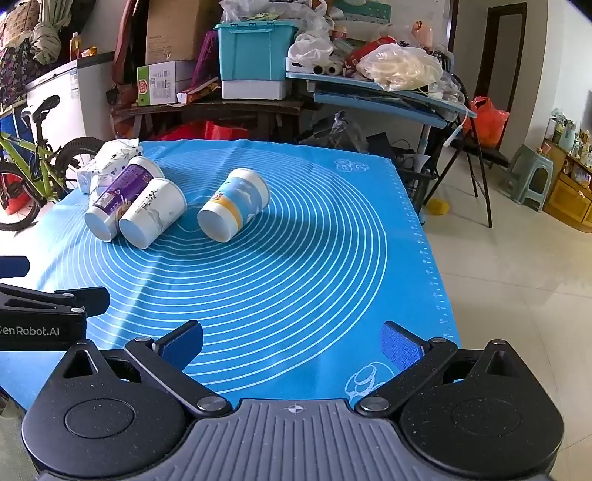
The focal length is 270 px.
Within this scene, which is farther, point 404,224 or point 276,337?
point 404,224

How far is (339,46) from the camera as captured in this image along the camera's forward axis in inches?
36.88

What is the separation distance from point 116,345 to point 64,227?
0.937 ft

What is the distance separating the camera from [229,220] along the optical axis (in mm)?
312

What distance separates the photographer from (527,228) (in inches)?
55.00

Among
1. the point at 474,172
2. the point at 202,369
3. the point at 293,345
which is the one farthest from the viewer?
the point at 474,172

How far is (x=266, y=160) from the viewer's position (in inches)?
21.52

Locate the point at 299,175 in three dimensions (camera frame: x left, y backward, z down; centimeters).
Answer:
(-0.9, -49.8, -15.8)

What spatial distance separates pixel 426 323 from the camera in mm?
262

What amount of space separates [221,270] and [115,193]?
189 mm

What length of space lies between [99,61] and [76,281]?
147.4 cm

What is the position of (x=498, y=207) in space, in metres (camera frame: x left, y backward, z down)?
(-1.446, -1.547, -0.374)

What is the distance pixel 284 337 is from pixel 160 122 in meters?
1.470

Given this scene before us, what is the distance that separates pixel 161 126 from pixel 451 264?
1601 millimetres

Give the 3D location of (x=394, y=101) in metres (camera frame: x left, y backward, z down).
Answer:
(-0.400, -0.915, -0.630)

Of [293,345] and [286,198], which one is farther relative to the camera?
[286,198]

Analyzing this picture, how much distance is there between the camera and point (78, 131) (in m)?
1.026

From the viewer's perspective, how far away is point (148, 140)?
3.922 ft

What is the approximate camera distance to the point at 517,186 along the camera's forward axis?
1.642 meters

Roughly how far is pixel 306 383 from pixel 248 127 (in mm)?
1192

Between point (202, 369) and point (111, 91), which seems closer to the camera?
point (202, 369)

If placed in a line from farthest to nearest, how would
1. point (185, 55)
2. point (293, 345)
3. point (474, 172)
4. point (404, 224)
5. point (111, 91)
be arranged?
point (474, 172), point (111, 91), point (185, 55), point (404, 224), point (293, 345)

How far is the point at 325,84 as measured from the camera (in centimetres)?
92.8
